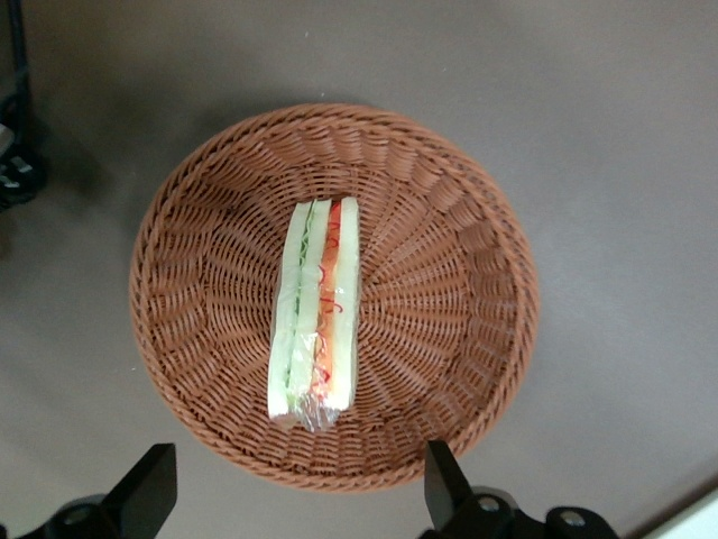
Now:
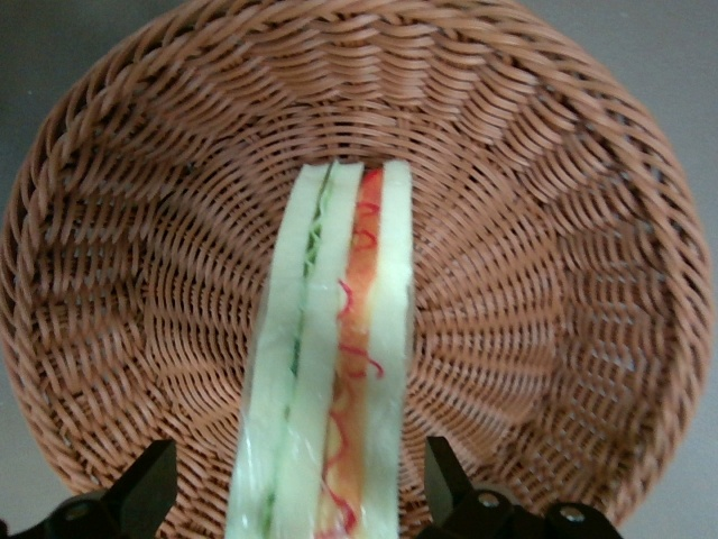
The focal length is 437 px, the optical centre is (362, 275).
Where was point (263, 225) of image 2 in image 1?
[276, 240]
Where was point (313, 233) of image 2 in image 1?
[304, 241]
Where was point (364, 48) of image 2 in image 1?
[324, 139]
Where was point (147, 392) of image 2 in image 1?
[210, 352]
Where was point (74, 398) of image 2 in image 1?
[171, 353]
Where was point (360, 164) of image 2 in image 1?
[329, 200]
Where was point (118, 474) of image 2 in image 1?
[198, 400]
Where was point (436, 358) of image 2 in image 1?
[388, 314]
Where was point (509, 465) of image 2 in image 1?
[447, 384]
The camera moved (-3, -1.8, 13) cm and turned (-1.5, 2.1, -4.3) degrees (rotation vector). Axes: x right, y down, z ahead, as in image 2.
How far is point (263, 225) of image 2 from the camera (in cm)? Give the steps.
Match in image 1: (276, 240)
Lens distortion: small
Corrected for the turn = (276, 240) rotated by (1.5, -2.1, 4.3) degrees = (262, 221)
Parallax in y = 221 − 225 = -4 px, too small to triangulate
Depth by eye ≈ 20.5 cm
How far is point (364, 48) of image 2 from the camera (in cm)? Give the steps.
Match in image 1: (324, 139)
Lens distortion: small
Corrected for the turn = (324, 139) rotated by (1.5, -2.1, 4.3) degrees = (318, 123)
Parallax in y = 123 − 48 = 75 px
Pixels from centre = 123 − 275 = -152 px
Depth = (focal length × move down − pixels from centre × move ahead) ÷ parallax = (437 × (-1.8) − (-152) × 13) ÷ 75 = (-786.6 − (-1976)) ÷ 75 = 1189.4 ÷ 75 = 15.9 cm
